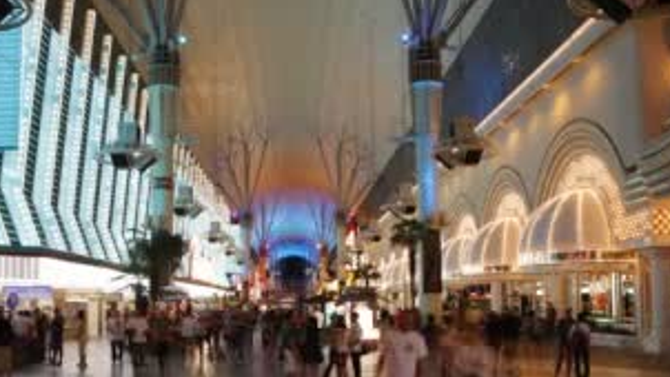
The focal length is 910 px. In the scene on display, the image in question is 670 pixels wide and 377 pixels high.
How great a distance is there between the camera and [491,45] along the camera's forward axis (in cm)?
4755

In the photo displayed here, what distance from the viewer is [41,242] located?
101 feet

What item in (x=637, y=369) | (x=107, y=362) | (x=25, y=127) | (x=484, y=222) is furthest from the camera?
(x=484, y=222)

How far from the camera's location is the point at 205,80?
212 feet

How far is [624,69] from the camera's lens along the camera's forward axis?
28572 millimetres

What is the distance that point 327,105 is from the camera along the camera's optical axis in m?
74.0

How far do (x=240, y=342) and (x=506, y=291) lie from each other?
2211 centimetres

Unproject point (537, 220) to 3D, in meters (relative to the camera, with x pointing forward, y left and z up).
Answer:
(32.76, -7.15, -1.16)

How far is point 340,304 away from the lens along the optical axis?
34720 millimetres

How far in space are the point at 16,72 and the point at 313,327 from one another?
16535 millimetres

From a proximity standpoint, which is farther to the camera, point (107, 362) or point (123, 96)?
point (123, 96)

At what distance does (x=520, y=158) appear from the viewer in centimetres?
4298

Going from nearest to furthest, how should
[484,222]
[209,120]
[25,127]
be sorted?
1. [25,127]
2. [484,222]
3. [209,120]

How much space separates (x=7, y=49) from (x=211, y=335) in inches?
491

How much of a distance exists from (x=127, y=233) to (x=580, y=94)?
104 feet

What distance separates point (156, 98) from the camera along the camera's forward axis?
1427 inches

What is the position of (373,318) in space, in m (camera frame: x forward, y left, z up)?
(35.04, -1.47, -5.01)

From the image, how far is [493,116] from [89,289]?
69.9ft

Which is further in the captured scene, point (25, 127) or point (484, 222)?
point (484, 222)

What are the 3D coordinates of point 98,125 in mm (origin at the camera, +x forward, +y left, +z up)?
(44398, 11691, 3126)

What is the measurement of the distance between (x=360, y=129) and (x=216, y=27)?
28.1 meters

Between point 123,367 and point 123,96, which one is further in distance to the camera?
point 123,96

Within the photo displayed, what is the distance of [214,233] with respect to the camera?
7091cm
